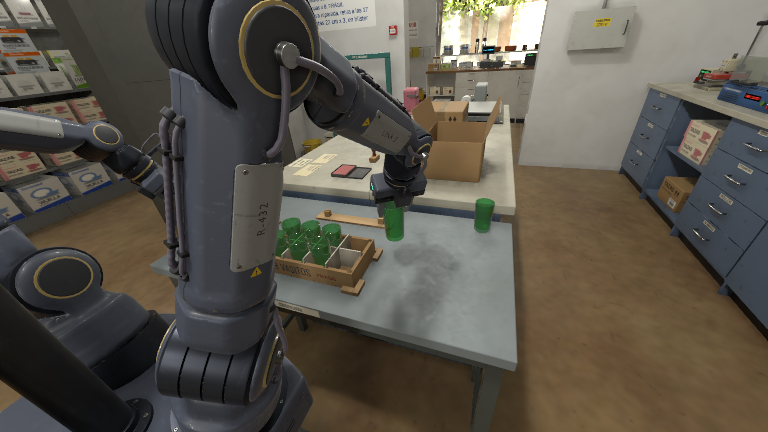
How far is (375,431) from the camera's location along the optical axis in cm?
116.3

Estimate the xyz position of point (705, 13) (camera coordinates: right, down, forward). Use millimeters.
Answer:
(2663, -1677, 2335)

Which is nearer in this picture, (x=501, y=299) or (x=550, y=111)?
(x=501, y=299)

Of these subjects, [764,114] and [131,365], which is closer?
[131,365]

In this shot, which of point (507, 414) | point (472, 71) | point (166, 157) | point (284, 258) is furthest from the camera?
point (472, 71)

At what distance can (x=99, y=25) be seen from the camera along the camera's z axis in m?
1.81

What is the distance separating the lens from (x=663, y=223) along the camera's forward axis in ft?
7.35

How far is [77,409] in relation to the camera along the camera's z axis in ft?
1.18

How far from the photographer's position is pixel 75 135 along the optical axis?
1.761 ft

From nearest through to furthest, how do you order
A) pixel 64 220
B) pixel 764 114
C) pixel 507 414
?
pixel 507 414 → pixel 764 114 → pixel 64 220

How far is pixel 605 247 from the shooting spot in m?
2.04

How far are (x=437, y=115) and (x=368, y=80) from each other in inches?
46.29

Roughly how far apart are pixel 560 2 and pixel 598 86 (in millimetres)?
873

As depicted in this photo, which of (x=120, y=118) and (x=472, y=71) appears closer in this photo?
(x=120, y=118)

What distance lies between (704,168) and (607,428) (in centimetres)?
180.6

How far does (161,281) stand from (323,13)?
3.26 m

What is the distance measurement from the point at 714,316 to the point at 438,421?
1.61 meters

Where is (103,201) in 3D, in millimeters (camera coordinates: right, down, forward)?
(-3273, -169, 3290)

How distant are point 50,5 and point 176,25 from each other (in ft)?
9.71

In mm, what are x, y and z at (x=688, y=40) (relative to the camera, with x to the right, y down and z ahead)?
(2640, -1521, 2444)

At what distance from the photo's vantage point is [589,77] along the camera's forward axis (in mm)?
2796

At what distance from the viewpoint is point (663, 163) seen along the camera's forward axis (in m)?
2.38

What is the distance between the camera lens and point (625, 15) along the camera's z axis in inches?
95.32
